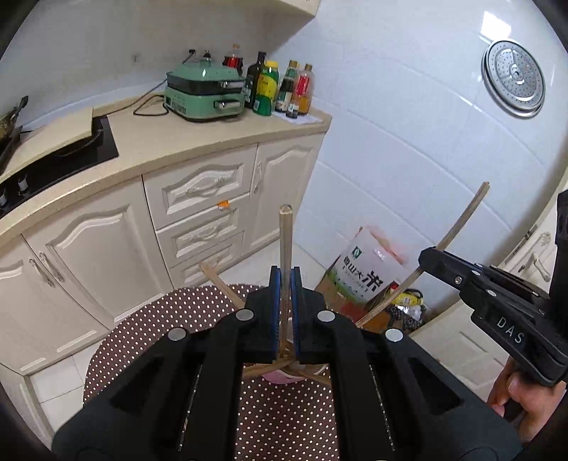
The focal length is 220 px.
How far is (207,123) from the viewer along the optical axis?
653mm

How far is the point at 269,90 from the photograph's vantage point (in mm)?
748

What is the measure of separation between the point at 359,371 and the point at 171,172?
0.603 m

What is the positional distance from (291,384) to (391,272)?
0.687 metres

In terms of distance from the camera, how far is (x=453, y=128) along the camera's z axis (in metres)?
0.568

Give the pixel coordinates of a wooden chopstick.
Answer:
(285, 248)

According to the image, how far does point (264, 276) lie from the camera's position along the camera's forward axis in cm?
118.6

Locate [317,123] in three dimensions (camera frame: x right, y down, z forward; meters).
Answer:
(0.144, -0.421, 0.898)

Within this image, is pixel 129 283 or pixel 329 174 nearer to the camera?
pixel 129 283

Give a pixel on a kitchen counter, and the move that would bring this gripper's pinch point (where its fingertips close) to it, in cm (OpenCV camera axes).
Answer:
(178, 142), offset (-29.4, -24.6, 39.8)

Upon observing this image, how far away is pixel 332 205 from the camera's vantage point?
110.5 cm

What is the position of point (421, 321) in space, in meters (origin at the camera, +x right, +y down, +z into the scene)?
(0.668, 0.502, 0.835)

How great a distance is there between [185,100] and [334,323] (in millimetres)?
755

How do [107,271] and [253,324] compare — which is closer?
[253,324]

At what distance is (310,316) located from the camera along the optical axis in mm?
80

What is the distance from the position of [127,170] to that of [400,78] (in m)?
0.938

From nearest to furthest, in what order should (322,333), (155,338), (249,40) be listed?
(322,333)
(155,338)
(249,40)

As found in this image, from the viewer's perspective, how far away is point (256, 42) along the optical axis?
2.918 feet

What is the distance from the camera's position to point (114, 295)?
0.582m

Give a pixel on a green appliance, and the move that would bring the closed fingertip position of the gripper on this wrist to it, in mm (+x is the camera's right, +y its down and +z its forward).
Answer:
[204,92], offset (-251, -431, 442)
